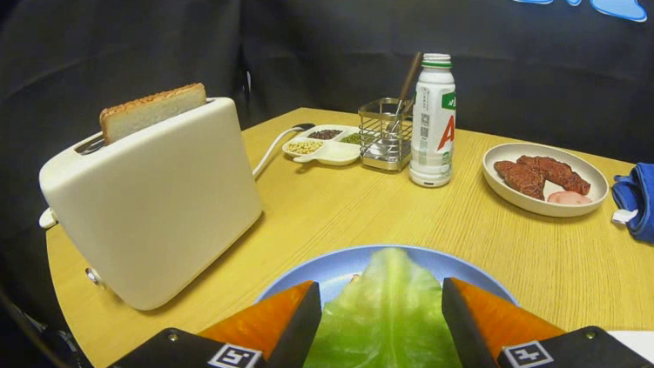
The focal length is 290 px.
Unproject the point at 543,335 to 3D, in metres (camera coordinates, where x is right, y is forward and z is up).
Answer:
(0.074, 0.066, -0.066)

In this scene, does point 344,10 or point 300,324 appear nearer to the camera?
point 300,324

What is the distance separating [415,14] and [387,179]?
481mm

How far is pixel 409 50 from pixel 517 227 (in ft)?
1.754

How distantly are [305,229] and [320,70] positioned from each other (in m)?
0.609

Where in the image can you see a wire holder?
(385, 144)

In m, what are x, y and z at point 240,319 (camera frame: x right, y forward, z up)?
(-0.040, 0.105, -0.066)

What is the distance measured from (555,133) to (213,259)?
0.702 meters

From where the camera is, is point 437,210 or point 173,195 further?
point 437,210

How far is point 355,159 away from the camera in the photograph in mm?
483

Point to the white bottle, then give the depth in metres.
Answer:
(432, 123), 0.336 metres

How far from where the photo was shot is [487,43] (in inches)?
19.03

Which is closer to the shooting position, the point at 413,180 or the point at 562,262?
the point at 562,262

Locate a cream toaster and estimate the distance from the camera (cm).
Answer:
(158, 202), 21.5 cm

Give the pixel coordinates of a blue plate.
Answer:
[337, 265]

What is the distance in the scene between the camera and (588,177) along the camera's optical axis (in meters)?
0.299

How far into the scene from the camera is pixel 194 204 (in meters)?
0.252

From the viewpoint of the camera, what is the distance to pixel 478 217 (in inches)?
12.12

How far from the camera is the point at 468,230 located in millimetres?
291

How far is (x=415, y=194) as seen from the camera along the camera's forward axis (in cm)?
37.4

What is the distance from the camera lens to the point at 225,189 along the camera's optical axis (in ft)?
0.932
